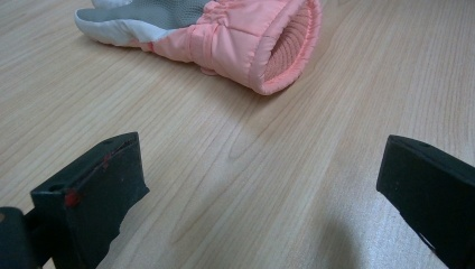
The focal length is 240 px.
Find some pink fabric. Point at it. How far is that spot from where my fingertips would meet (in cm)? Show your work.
Where the fingertips would meet: at (258, 150), depth ≈ 11.4 cm
Pink fabric: at (250, 42), depth ≈ 13.2 cm
Forward = object depth - fingertip depth = 13.2 - 11.4 = 1.8 cm
Right of the fingertips ≈ -0.3 cm
Down from the fingertips ≈ -5.8 cm
Total distance = √(forward² + right² + down²) = √(1.8² + (-0.3)² + (-5.8)²) = 6.1 cm
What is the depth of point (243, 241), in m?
0.107
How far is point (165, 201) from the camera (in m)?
0.121
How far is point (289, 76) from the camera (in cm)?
15.8
